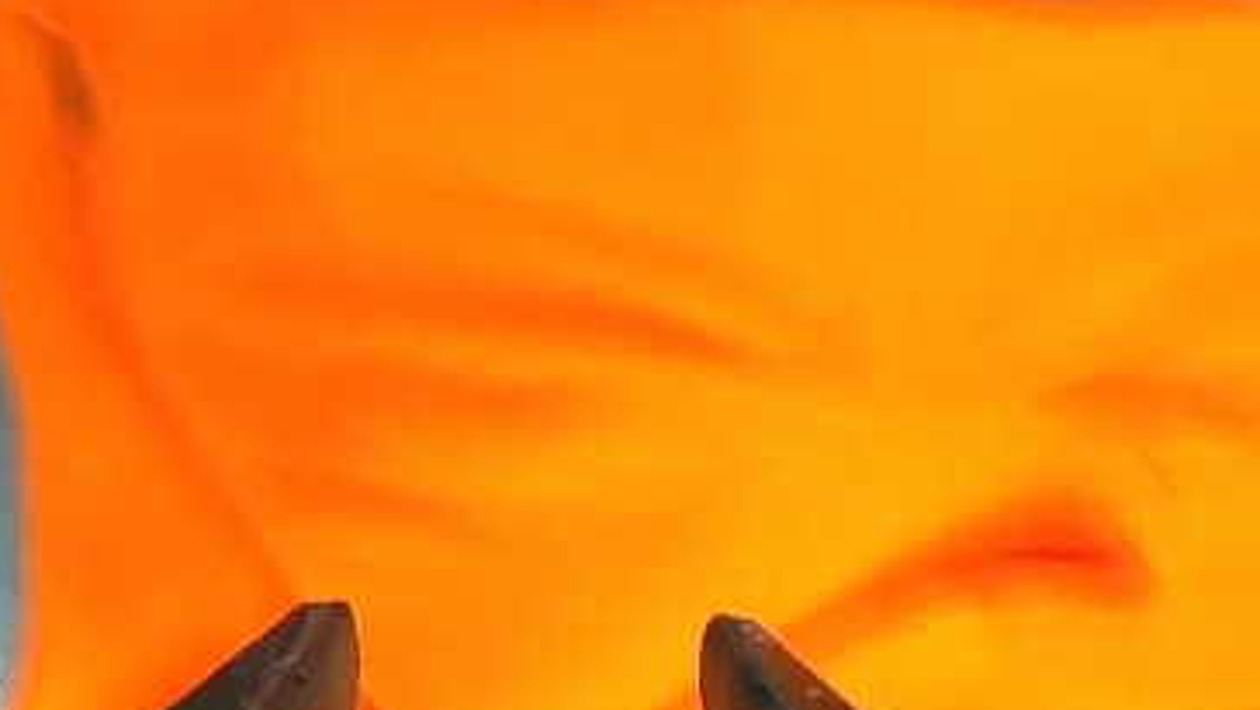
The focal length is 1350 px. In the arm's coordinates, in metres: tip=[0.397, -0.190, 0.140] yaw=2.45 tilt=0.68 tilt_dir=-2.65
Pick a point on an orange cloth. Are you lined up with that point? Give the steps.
Orange cloth: pixel (1137, 368)
Going straight down, the gripper lands at: (354, 428)
Offset right in the image ~ 0.187 m
Offset up in the image ~ 0.004 m
Image right, in the arm's axes = (cos(yaw), sin(yaw)) = (cos(2.45), sin(2.45)) = (-0.770, 0.638)
Image up, in the arm's axes = (-sin(yaw), cos(yaw)) = (-0.638, -0.770)
Move = offset right * image right + offset up * image up = 0.187 * (-0.770, 0.638) + 0.004 * (-0.638, -0.770) = (-0.147, 0.116) m
Target = tip + move = (0.397, -0.190) + (-0.147, 0.116) = (0.250, -0.074) m
Length of the move = sqrt((-0.147)**2 + 0.116**2) = 0.187 m
Lined up (within 0.02 m)? 0.187 >= 0.02, so no
